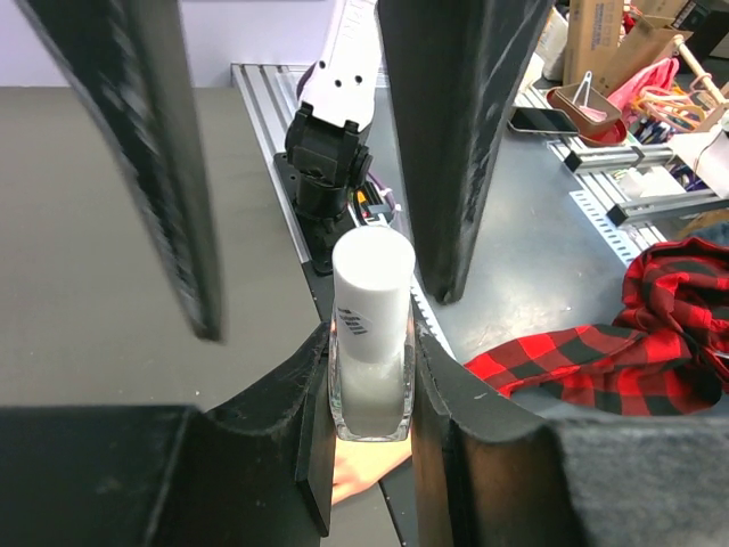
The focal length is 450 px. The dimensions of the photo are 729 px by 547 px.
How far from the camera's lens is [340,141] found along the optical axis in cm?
44.0

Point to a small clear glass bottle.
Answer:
[369,383]

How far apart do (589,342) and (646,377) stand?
0.12 m

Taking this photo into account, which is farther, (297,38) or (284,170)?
(297,38)

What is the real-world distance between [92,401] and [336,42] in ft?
1.23

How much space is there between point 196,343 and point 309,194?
0.20 m

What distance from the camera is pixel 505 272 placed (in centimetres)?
58.4

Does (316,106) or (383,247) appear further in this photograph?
(316,106)

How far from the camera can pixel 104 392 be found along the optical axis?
381 millimetres

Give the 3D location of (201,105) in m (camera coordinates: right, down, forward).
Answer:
(-0.241, -0.240, 0.630)

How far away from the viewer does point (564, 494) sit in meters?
0.03

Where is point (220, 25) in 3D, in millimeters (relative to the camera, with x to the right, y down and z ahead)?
(-216, -359, 636)

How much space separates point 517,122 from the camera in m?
0.81

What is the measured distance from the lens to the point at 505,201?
673 mm

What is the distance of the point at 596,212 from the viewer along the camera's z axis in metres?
0.72

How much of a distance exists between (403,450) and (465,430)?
35.1 centimetres

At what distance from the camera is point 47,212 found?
0.47 meters

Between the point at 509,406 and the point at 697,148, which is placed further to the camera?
the point at 697,148
